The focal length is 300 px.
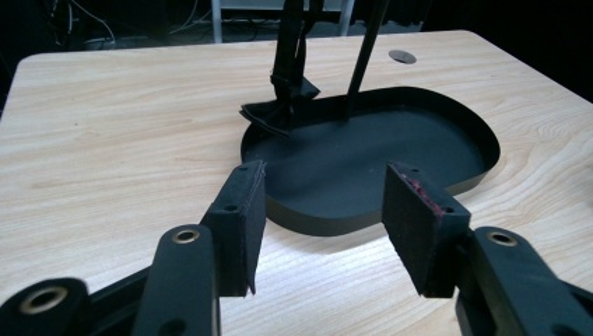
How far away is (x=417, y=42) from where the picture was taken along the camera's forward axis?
1.884 ft

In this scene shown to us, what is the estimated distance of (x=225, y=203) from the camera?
7.6 cm

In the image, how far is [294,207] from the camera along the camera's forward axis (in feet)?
0.92

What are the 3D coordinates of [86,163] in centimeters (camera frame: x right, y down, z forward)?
(-19.8, -0.5, 28.3)

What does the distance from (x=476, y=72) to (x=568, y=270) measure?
1.206 ft

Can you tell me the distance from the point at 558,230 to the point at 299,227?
0.873 ft

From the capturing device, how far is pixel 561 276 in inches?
10.56

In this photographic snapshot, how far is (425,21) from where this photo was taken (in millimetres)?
1461

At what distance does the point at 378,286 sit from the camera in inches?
9.46

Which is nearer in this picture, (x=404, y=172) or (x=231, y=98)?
(x=404, y=172)

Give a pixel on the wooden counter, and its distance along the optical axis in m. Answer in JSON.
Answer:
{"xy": [112, 140], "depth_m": 0.306}

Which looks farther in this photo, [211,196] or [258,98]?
[258,98]

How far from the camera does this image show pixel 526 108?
46.1 centimetres

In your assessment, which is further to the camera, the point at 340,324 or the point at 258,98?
the point at 258,98

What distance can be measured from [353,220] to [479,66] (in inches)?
18.19

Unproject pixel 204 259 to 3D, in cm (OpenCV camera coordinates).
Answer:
(-1.8, 1.8, 6.1)

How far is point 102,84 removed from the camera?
364 mm

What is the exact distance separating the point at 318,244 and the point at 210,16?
187.4cm

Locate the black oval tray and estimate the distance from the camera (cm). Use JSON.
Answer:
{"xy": [364, 164], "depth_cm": 32.9}
